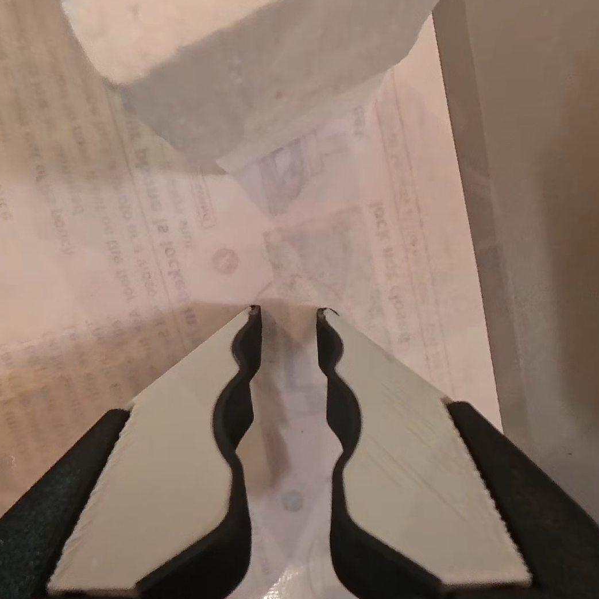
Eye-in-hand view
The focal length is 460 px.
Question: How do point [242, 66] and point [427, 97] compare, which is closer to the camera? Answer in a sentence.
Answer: Of point [242, 66] and point [427, 97], the one in front from the camera's view is point [242, 66].

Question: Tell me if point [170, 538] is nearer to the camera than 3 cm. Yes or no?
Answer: No.

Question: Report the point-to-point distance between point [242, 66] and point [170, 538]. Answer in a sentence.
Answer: Point [170, 538] lies at a distance from point [242, 66] of about 6.8 cm.

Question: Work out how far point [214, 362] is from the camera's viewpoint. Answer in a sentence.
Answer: Point [214, 362] is at a depth of 10.7 cm.

